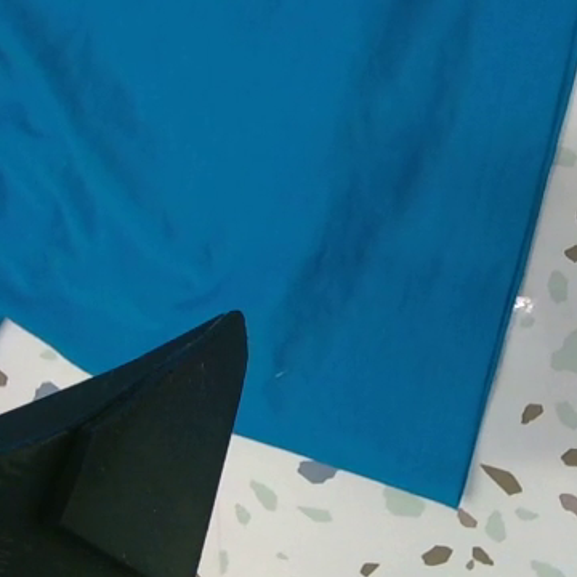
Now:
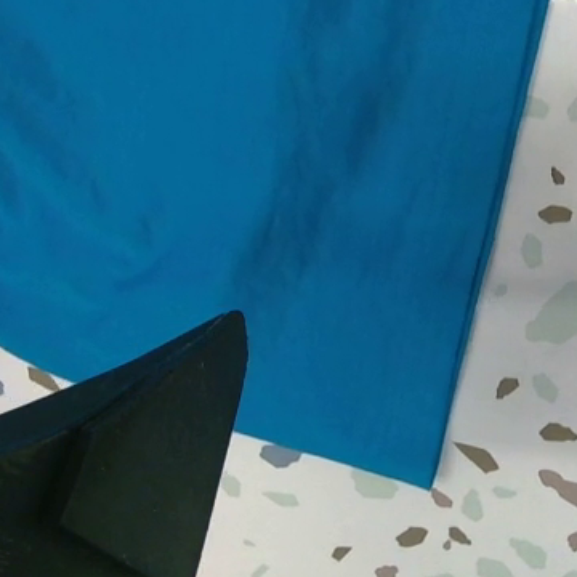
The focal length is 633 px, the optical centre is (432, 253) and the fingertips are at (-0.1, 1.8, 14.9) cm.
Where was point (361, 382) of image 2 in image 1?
[396, 404]
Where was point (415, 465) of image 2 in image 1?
[444, 485]
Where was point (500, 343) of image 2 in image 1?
[527, 371]
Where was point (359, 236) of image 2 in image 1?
[401, 267]
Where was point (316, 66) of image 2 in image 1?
[370, 114]
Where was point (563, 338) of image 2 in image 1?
out of view
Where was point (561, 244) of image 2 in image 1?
out of view
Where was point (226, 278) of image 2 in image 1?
[278, 302]
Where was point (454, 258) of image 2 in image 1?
[486, 291]
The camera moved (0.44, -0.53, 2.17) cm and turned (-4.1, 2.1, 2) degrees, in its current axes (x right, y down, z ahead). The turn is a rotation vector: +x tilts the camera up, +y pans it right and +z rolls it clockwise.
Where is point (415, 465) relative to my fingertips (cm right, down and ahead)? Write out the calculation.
Same point in image 1: (444, 485)
Lens distortion: small
Corrected for the turn = (444, 485) rotated by (4.1, -2.1, -2) degrees = (428, 435)
Disparity in y = 435 - 465 = -30 px
Pixels from centre = 435 - 253 = 182 px
Depth = (focal length * move down - pixels from centre * move ahead) / disparity = (633 * (-0.53) - 182 * 2.17) / (-30) = (-335.49 - 394.94) / (-30) = -730.43 / (-30) = 24.3 cm
Right of the camera = (x - centre x) * depth / focal length = (415 - 432) * 24.3 / 633 = -0.7 cm
Down from the camera = (y - centre y) * depth / focal length = (465 - 253) * 24.3 / 633 = 8.1 cm
Offset = (right, down, depth) - fingertips = (-0.7, 8.1, 24.3) - (-0.1, 1.8, 14.9) = (-0.6, 6.3, 9.4) cm
If I closed now, would that point be between the fingertips? no
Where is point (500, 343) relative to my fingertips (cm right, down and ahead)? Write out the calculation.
Same point in image 1: (527, 371)
Lens distortion: small
Corrected for the turn = (527, 371) rotated by (4.1, -2.1, -2) degrees = (506, 321)
Disparity in y = 321 - 343 = -22 px
Pixels from centre = 321 - 253 = 68 px
Depth = (focal length * move down - pixels from centre * move ahead) / disparity = (633 * (-0.53) - 68 * 2.17) / (-22) = (-335.49 - 147.56) / (-22) = -483.05 / (-22) = 22.0 cm
Right of the camera = (x - centre x) * depth / focal length = (500 - 432) * 22.0 / 633 = 2.4 cm
Down from the camera = (y - centre y) * depth / focal length = (343 - 253) * 22.0 / 633 = 3.1 cm
Offset = (right, down, depth) - fingertips = (2.4, 3.1, 22.0) - (-0.1, 1.8, 14.9) = (2.5, 1.3, 7.1) cm
If I closed now, would that point be between the fingertips? no
